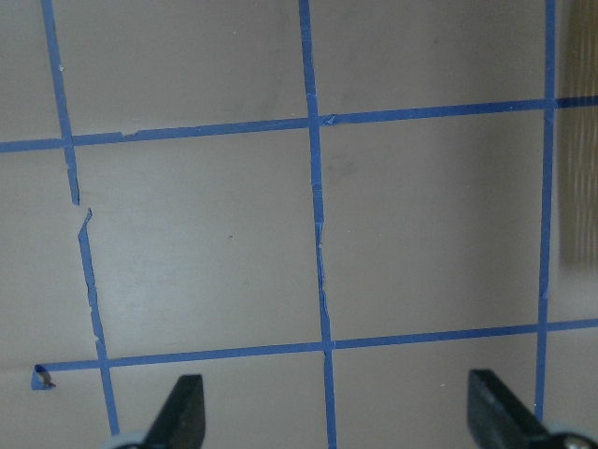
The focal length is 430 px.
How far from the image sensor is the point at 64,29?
1.343ft

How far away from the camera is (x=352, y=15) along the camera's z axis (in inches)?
16.28

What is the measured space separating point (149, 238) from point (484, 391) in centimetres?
38.4

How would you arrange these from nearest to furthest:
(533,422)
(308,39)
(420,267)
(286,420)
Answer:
(533,422) → (308,39) → (420,267) → (286,420)

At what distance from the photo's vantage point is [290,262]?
1.498 ft

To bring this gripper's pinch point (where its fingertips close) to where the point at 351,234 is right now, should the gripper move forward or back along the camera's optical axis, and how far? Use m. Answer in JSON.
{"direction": "forward", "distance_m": 0.293}

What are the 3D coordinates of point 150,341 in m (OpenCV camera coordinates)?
(-0.167, 0.131, 0.469)

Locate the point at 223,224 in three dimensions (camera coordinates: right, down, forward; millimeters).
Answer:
(-84, 2, 448)

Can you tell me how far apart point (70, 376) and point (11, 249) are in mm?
152

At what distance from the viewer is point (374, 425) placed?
494mm

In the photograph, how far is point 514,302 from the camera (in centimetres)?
47.1

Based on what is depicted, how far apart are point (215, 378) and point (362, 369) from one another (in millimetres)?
163

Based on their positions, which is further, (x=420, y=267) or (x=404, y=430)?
(x=404, y=430)

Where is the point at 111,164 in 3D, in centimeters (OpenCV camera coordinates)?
(-19.4, -5.8, 43.3)

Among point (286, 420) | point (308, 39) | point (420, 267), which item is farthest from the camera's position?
point (286, 420)

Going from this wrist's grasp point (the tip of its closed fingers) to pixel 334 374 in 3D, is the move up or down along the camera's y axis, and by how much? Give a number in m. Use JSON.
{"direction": "down", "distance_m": 0.110}

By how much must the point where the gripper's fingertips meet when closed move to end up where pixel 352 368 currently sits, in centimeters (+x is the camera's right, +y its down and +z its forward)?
(4.3, 10.3, 32.1)

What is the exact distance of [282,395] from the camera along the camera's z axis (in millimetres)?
485

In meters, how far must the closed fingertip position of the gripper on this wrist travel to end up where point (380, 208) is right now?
0.306

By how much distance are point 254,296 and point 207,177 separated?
13.6 cm

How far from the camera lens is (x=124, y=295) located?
1.504 feet

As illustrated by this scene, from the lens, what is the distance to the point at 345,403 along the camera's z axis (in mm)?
488

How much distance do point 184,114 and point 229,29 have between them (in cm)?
9.2

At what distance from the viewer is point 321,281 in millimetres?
461

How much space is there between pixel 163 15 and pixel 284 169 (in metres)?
0.185

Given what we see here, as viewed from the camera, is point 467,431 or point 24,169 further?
point 467,431

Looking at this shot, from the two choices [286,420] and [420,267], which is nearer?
[420,267]
